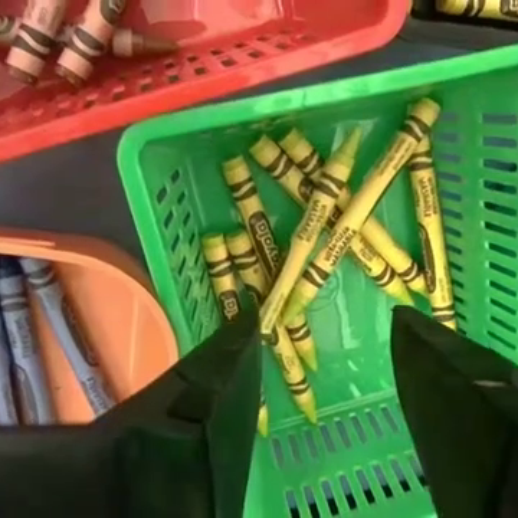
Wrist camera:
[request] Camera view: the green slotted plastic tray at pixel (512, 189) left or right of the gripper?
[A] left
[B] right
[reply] [B] right
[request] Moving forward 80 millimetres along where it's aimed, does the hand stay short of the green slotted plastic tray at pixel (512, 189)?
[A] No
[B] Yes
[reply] [A] No
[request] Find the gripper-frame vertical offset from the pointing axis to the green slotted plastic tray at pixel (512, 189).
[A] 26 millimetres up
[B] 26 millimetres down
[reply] [A] 26 millimetres up
